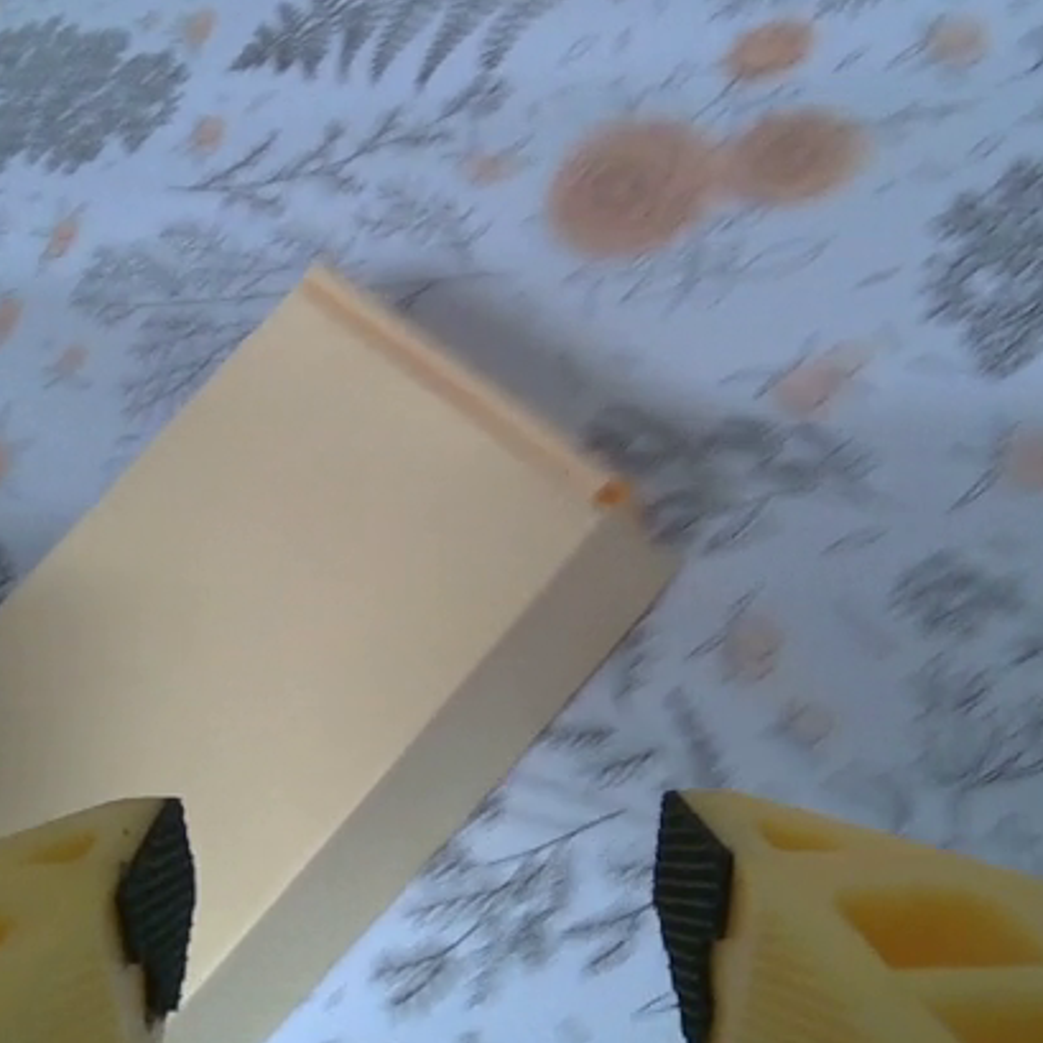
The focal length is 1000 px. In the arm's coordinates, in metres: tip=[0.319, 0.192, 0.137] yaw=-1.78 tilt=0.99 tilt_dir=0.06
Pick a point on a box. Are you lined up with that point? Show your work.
Box: pixel (345, 587)
Spot straight below the gripper: (655, 918)
Gap right in the image ≈ -0.047 m
Gap up in the image ≈ 0.061 m
Image right, in the arm's axes = (cos(yaw), sin(yaw)) = (cos(-1.78), sin(-1.78)) = (-0.208, -0.978)
Image up, in the arm's axes = (-sin(yaw), cos(yaw)) = (0.978, -0.208)
Move = gap right × image right + gap up × image up = -0.047 × (-0.208, -0.978) + 0.061 × (0.978, -0.208) = (0.069, 0.033) m
New position = tip + move = (0.319, 0.192) + (0.069, 0.033) = (0.388, 0.225) m
Distance to move = √(0.069² + 0.033²) = 0.076 m
Lined up (within 0.02 m)? 0.076 ≥ 0.02, so no
